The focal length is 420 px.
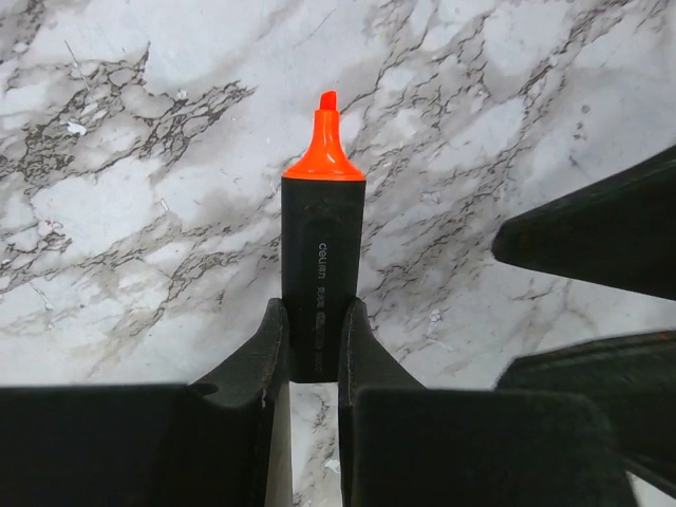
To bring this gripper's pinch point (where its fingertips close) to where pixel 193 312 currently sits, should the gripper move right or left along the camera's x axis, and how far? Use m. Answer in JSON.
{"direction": "left", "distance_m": 0.071}

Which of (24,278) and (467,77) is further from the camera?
(467,77)

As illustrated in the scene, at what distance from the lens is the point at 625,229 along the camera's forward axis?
11.5 cm

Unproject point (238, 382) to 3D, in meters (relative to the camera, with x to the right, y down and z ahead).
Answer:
(-0.020, 0.024, 0.078)

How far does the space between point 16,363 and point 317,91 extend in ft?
0.688

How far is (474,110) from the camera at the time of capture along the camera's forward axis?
250 mm

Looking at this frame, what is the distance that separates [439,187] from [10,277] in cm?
23.2

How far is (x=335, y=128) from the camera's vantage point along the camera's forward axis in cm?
13.0

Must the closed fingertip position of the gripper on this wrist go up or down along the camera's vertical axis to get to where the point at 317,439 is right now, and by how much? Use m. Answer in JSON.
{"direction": "down", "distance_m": 0.081}

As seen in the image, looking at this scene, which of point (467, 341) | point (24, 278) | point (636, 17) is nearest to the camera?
point (24, 278)

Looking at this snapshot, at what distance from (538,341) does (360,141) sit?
162mm

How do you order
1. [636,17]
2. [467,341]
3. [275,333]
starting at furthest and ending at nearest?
[636,17] > [467,341] > [275,333]

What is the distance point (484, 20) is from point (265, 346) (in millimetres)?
250

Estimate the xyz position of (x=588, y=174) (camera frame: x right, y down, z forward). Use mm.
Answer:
(158, -54, 263)

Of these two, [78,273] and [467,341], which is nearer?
[78,273]

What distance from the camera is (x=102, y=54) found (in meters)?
0.213

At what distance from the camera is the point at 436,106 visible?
0.245 metres

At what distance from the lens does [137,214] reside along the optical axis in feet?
0.703

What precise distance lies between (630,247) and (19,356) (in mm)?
262

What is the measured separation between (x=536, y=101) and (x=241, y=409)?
0.270 m

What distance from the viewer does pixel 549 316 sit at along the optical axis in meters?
0.255

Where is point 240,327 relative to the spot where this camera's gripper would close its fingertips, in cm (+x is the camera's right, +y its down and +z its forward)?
(-4.8, 1.8, 7.3)

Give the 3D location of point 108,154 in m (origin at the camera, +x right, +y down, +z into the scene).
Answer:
(-0.121, -0.054, 0.212)

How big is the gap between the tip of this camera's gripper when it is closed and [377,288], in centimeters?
9.1

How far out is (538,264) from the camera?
0.130 meters

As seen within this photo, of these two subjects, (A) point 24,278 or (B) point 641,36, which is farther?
(B) point 641,36

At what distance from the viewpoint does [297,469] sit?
8.88 inches
